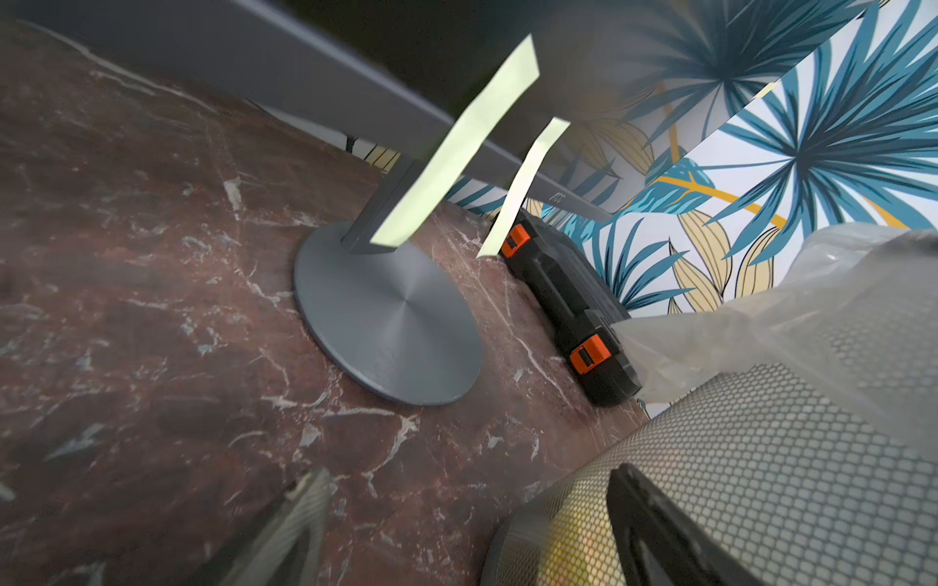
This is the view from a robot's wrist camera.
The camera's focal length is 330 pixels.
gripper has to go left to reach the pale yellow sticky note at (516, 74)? No.
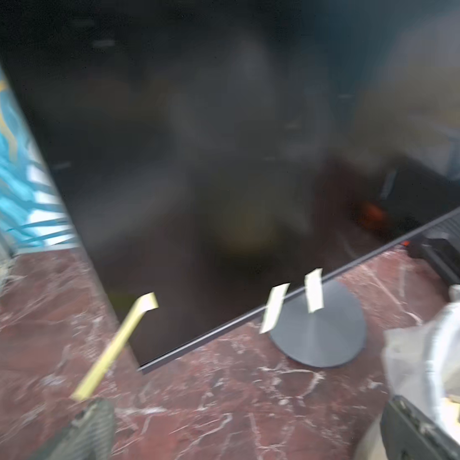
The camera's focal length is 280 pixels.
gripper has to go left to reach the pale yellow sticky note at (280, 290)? No.
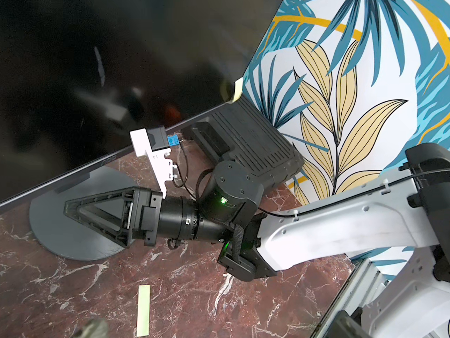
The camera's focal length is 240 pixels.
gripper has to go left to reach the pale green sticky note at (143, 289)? Yes.
